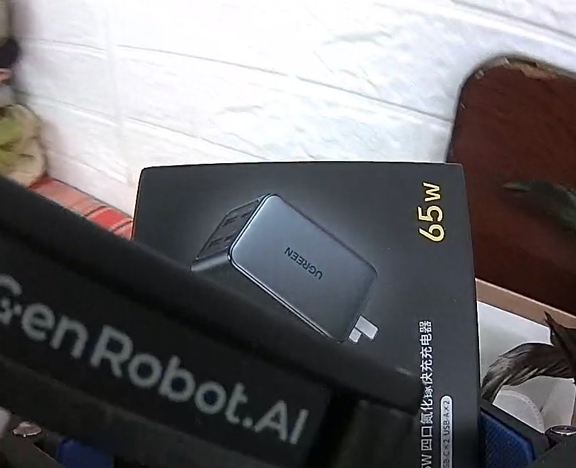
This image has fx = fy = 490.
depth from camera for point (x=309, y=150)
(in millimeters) around 376 millimeters
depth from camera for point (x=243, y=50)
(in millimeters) around 358 millimeters
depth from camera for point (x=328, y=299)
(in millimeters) around 125 millimeters
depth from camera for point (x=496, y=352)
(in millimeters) around 314 millimeters
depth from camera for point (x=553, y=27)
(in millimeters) around 230 millimeters
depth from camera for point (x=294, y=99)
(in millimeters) around 358 millimeters
